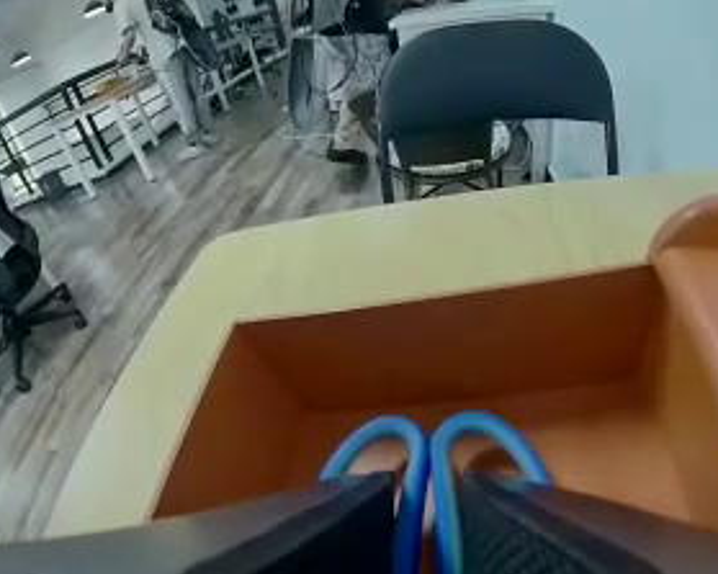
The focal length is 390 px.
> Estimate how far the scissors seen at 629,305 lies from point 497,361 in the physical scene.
I can't find the scissors in this picture.
